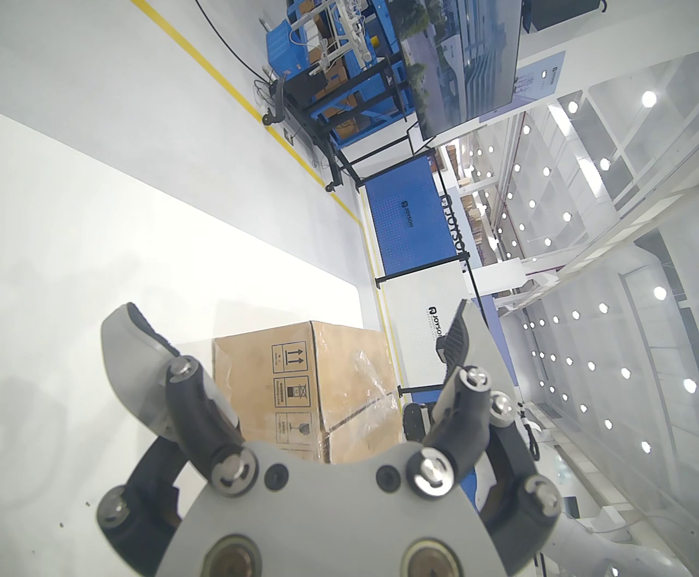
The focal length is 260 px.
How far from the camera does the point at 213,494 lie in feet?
0.177

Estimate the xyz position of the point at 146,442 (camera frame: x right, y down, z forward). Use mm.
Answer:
(-197, 157, 262)

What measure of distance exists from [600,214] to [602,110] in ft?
4.539

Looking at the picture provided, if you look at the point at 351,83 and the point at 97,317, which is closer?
the point at 97,317

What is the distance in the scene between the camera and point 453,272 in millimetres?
2999

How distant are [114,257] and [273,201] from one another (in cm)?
159.2

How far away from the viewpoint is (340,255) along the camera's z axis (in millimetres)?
2579

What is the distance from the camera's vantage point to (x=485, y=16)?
5.124 ft

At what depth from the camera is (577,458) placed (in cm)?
456.2

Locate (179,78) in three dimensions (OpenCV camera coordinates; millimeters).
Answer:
(-782, -1087, 1246)

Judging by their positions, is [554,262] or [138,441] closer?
[138,441]

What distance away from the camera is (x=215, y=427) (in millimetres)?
68

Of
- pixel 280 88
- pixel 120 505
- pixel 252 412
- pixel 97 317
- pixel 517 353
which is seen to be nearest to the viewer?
pixel 120 505

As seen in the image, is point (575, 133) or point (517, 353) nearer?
point (575, 133)

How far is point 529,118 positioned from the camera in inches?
166.05

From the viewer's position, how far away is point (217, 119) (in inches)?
56.41

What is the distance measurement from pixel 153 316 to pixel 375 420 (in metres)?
0.345

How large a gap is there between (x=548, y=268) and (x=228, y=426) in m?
5.938

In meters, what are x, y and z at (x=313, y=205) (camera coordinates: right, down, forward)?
(-0.183, -0.772, 2.305)

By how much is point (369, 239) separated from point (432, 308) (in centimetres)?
122.5

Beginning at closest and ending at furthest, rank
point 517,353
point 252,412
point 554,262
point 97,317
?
point 97,317 → point 252,412 → point 554,262 → point 517,353

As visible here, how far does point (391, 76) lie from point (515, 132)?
366.8cm

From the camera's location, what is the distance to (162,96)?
1.130 meters
